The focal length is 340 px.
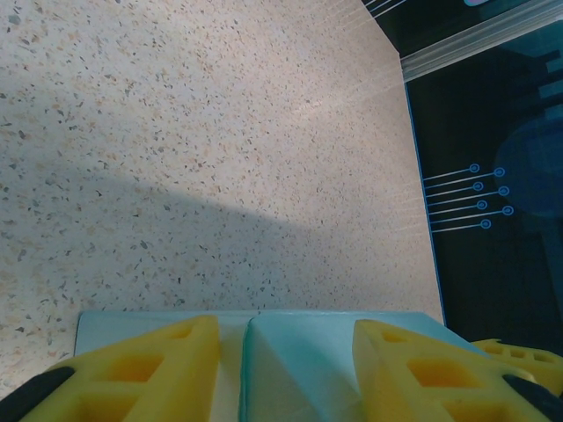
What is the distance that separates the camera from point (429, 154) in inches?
28.04

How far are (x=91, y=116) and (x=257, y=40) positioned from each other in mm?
187

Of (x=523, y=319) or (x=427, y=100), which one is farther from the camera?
(x=427, y=100)

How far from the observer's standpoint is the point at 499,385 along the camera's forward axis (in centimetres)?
5.9

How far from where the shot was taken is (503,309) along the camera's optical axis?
59.3cm

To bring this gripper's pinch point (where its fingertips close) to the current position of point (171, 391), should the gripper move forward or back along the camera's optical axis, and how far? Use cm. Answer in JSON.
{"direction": "back", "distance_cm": 3.4}

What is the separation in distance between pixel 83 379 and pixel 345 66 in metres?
0.48

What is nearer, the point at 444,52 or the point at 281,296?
the point at 281,296

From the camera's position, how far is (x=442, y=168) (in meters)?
0.69

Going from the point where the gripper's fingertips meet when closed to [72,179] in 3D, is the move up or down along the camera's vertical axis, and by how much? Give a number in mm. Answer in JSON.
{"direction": "up", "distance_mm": 49}

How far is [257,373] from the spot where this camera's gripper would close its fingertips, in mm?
14

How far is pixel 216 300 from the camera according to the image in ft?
0.70

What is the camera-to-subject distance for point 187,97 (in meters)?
0.23

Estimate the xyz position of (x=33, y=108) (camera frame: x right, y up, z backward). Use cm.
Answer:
(-11.1, 4.6, -15.2)

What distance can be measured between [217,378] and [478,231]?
661mm

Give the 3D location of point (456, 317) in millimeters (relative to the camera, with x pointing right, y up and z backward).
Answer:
(327, -201, -636)

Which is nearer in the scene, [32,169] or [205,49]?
[32,169]

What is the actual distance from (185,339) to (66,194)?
0.384 ft

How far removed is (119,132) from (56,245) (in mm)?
68

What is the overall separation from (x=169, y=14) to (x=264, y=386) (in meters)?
0.23

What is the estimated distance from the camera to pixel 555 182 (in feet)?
1.89

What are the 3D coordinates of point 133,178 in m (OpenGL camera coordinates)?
(-0.080, 0.018, -0.184)

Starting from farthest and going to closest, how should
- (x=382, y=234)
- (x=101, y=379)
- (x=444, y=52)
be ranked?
(x=444, y=52) > (x=382, y=234) > (x=101, y=379)

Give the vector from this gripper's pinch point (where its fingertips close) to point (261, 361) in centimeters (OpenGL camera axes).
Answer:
(-0.7, -0.8, -0.2)

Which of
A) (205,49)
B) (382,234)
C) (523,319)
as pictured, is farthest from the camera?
(523,319)

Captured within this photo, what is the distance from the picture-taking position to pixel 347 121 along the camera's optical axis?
0.43 meters

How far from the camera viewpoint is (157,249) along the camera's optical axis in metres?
0.19
